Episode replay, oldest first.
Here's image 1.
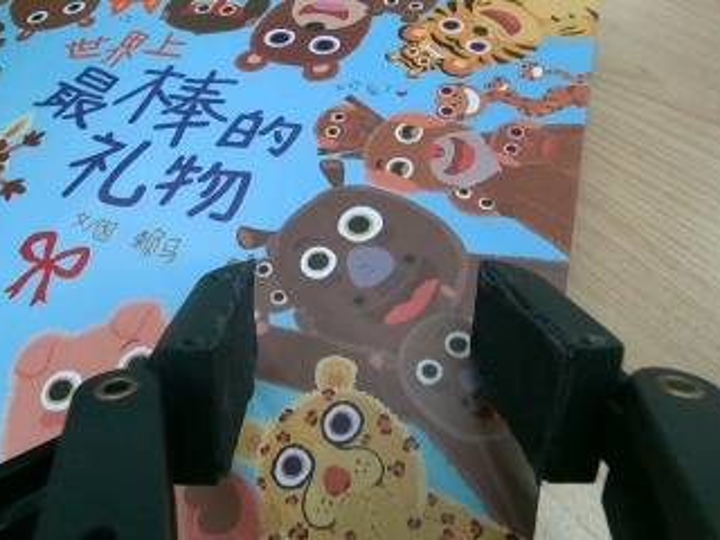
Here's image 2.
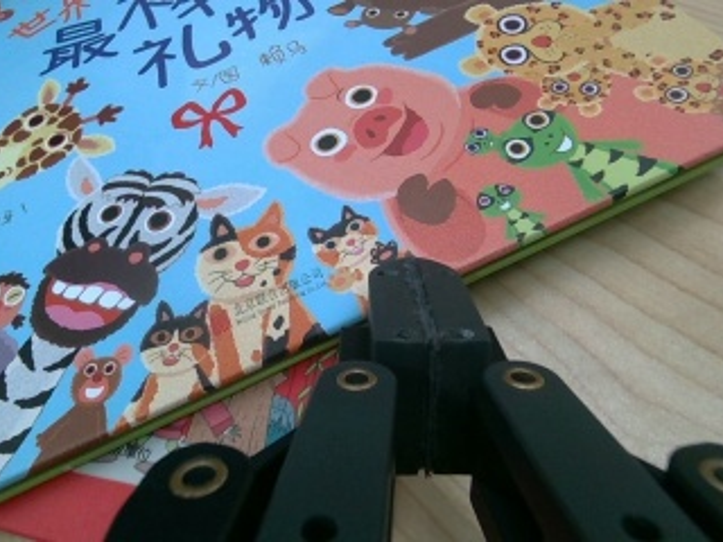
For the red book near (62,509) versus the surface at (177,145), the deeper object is the surface at (177,145).
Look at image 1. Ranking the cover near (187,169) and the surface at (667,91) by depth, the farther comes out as the surface at (667,91).
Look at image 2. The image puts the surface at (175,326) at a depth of 11 centimeters.
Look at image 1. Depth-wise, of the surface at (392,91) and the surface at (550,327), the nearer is the surface at (550,327).
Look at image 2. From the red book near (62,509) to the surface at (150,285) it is 5 centimeters.
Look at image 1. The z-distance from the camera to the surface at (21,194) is 14 centimeters.
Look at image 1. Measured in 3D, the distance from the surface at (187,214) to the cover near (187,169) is 2 centimeters.
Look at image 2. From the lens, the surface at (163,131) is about 16 centimeters away.
